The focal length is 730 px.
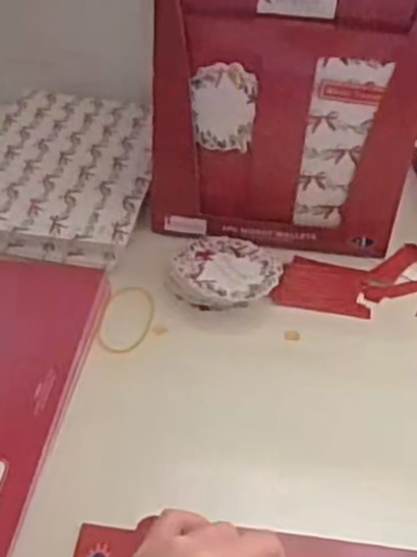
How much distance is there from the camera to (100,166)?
0.669m

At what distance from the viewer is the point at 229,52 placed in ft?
1.750

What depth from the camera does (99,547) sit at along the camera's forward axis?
0.393 metres

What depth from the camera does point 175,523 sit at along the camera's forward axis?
37.6 cm

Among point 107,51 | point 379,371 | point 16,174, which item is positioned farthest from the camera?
point 107,51

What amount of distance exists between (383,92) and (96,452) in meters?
0.325

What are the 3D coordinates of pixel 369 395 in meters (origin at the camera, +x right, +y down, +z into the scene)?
(0.108, 0.079, 0.500)

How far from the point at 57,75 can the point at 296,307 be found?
421mm

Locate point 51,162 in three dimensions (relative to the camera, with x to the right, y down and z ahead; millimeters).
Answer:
(-147, -109, 672)

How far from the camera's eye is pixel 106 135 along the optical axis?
719mm

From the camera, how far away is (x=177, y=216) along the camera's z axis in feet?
2.034

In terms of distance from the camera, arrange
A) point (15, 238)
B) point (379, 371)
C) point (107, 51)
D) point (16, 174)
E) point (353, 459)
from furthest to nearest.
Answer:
point (107, 51)
point (16, 174)
point (15, 238)
point (379, 371)
point (353, 459)

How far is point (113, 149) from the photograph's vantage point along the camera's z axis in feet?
2.290

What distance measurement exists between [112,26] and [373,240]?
1.243ft

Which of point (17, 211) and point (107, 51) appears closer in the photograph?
point (17, 211)

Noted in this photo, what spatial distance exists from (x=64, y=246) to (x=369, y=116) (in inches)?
10.17

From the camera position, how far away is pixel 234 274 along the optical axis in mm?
552

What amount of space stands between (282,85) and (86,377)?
10.09 inches

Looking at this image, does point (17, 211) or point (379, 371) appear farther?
point (17, 211)

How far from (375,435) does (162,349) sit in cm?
15.5

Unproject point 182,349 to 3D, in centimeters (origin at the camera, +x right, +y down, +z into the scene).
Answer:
(-1.9, 5.1, 52.2)

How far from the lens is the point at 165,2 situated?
51.4 cm

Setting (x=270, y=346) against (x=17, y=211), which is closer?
(x=270, y=346)
